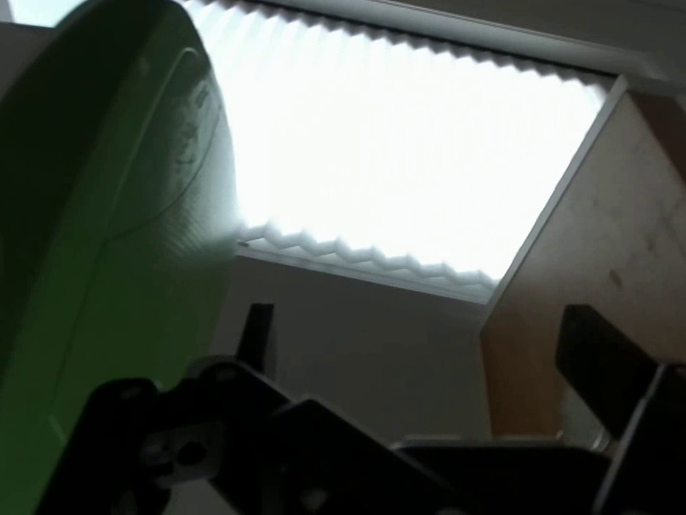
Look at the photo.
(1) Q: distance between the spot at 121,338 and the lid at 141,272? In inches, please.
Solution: About 0.9 in, straight-line.
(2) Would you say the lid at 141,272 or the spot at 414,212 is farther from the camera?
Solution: The spot at 414,212 is deeper.
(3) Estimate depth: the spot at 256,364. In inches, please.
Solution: About 4.9 in from the camera.
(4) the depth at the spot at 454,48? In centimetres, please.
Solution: Estimated at 138.0 cm.
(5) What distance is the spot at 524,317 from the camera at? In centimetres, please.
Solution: About 49.8 cm.
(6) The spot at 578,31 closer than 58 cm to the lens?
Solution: nope
